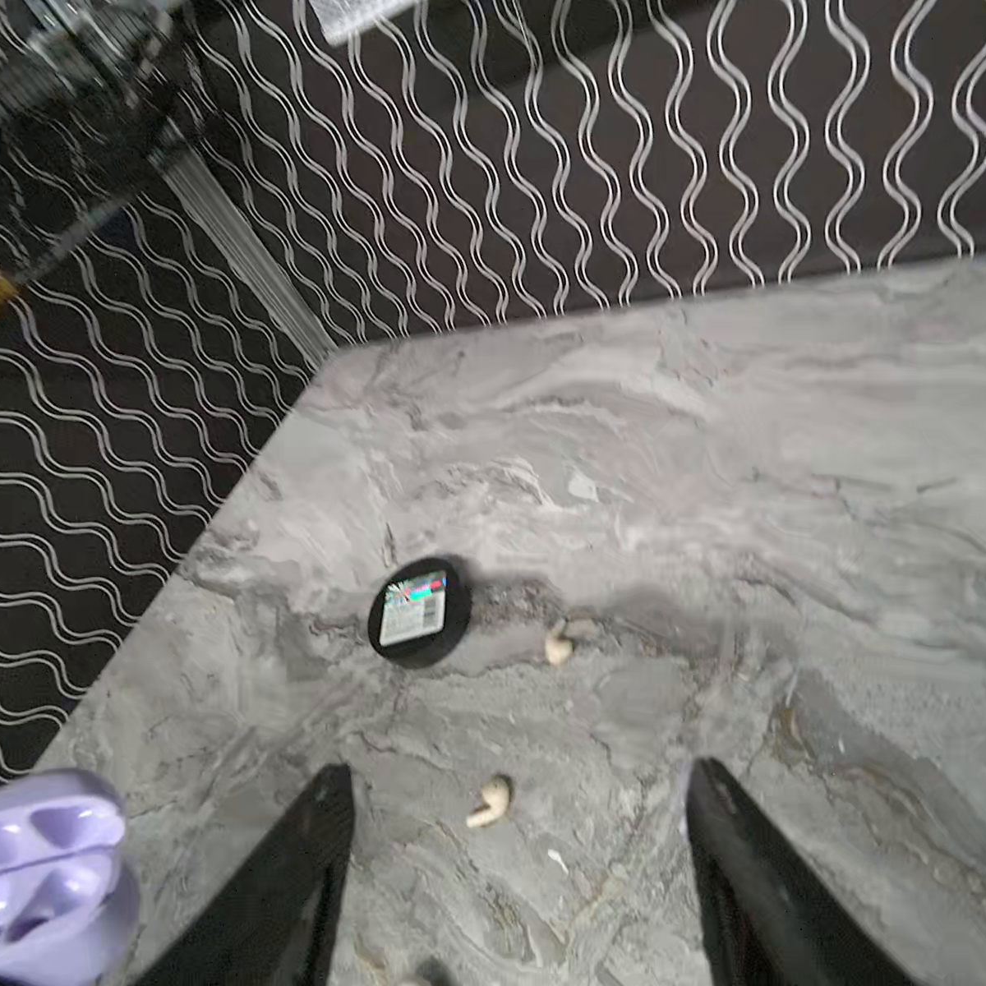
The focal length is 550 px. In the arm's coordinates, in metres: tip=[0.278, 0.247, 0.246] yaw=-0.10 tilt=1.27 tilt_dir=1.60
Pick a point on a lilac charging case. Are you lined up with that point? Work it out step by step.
Lilac charging case: at (35, 922)
Where the gripper would land, going straight down: (726, 969)
Error right in the image ≈ -0.153 m
Error up in the image ≈ -0.006 m (measured in the arm's xy plane; from this camera angle, the point appears above the landing spot)
Image right, in the arm's axes = (cos(yaw), sin(yaw)) = (cos(-0.10), sin(-0.10)) = (0.995, -0.100)
Image up, in the arm's axes = (-sin(yaw), cos(yaw)) = (0.100, 0.995)
Move = error right × image right + error up × image up = -0.153 × (0.995, -0.100) + (-0.006) × (0.100, 0.995) = (-0.153, 0.009) m
Target = tip + move = (0.278, 0.247) + (-0.153, 0.009) = (0.125, 0.256) m
Distance to move = √((-0.153)² + 0.009²) = 0.153 m
Lined up (within 0.02 m)? 0.153 ≥ 0.02, so no
